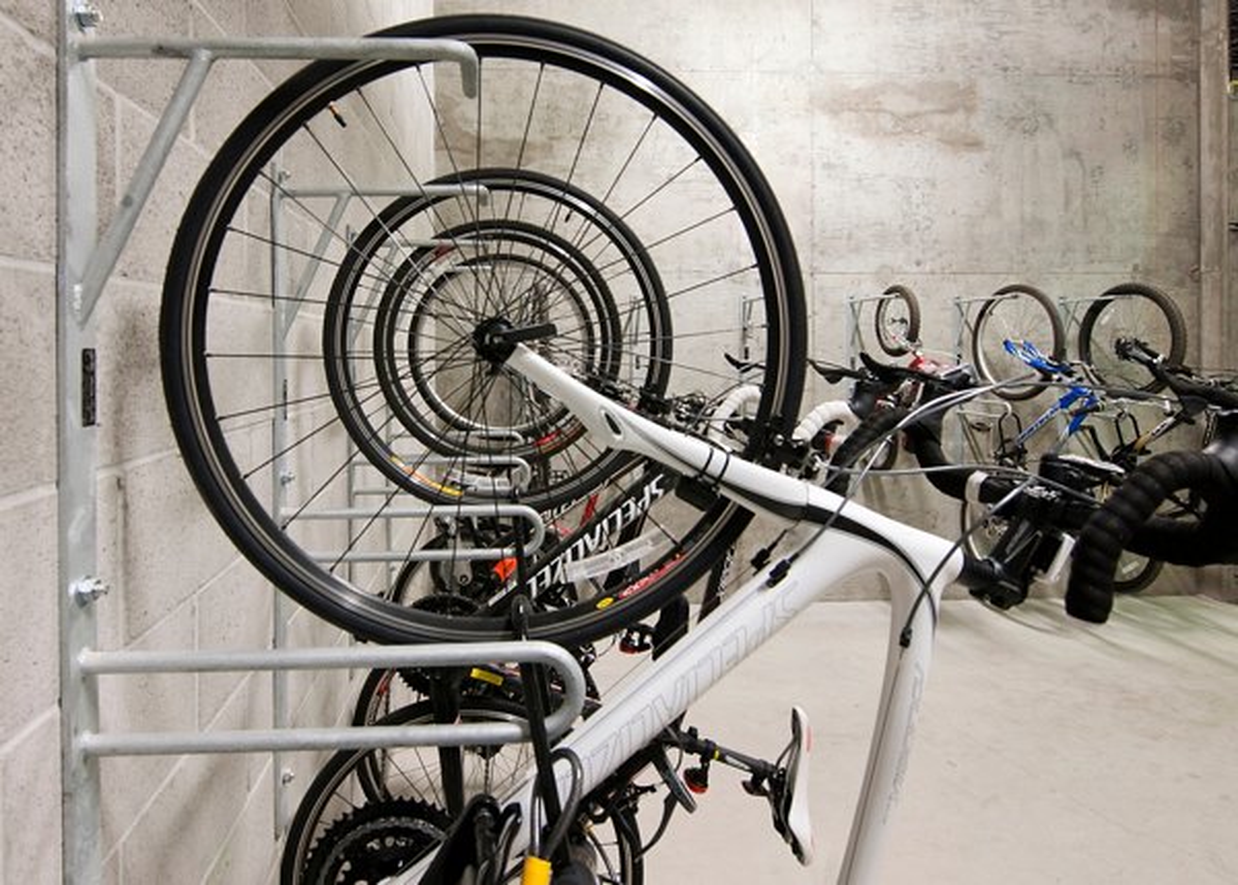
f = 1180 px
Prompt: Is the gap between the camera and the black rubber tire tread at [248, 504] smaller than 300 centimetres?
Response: Yes

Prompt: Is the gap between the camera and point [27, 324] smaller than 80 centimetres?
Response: No

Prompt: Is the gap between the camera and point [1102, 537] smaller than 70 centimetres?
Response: No

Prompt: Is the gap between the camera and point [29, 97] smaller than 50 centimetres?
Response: No

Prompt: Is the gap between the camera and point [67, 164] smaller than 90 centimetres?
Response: No

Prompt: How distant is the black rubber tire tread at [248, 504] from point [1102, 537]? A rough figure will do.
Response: Straight line: 96 centimetres.

